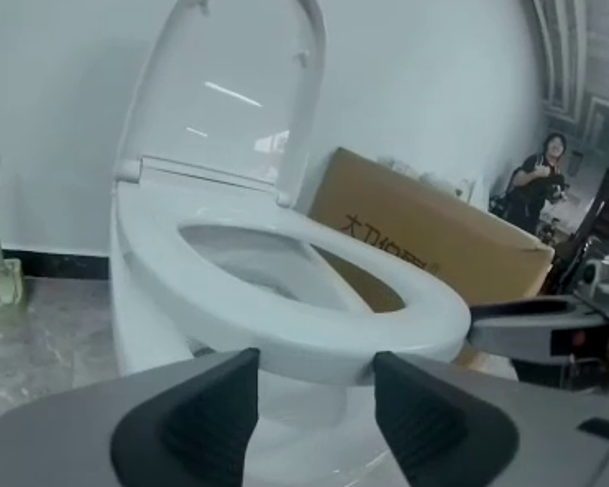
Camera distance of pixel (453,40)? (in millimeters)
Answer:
Around 956 millimeters.
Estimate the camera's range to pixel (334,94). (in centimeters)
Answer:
Around 82.5 centimeters.
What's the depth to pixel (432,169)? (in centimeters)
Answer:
Around 143.9 centimeters.
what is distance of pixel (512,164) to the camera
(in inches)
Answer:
Around 94.6 inches.
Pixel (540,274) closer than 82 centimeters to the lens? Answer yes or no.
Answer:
Yes.
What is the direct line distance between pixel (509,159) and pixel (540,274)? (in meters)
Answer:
Around 2.772 meters.
